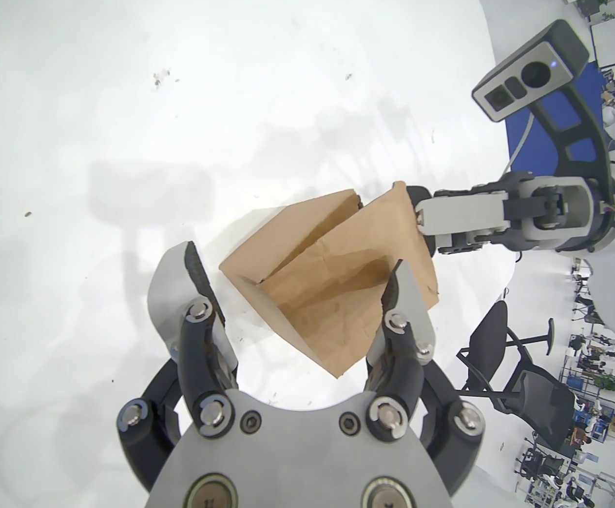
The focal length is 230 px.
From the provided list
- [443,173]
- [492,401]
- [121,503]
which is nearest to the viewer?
[121,503]

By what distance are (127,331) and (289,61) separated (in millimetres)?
243

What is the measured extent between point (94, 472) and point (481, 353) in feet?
5.065

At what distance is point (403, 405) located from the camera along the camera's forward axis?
0.061m

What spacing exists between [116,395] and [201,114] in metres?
0.198

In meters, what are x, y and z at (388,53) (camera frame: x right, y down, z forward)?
(0.093, -0.230, 0.264)

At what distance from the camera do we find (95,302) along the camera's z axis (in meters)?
0.130

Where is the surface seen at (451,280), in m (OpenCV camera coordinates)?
(0.232, 0.042, 0.379)

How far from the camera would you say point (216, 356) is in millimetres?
76

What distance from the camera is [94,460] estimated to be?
0.128 m

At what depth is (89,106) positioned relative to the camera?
0.124 meters

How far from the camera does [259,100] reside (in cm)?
18.4

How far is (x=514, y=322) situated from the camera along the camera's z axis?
282.2cm

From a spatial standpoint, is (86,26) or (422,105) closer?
(86,26)

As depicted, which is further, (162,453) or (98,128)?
(98,128)

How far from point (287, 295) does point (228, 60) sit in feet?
0.593

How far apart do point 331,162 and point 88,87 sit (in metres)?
0.184

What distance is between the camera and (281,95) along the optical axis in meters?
0.194

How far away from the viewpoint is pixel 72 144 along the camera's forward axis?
0.397 ft

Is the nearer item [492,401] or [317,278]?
[317,278]

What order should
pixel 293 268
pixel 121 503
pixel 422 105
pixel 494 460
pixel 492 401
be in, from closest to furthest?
pixel 293 268
pixel 121 503
pixel 422 105
pixel 492 401
pixel 494 460

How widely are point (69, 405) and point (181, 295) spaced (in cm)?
13.2

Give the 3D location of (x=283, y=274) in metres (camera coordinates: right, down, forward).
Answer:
(-0.012, 0.010, 0.112)
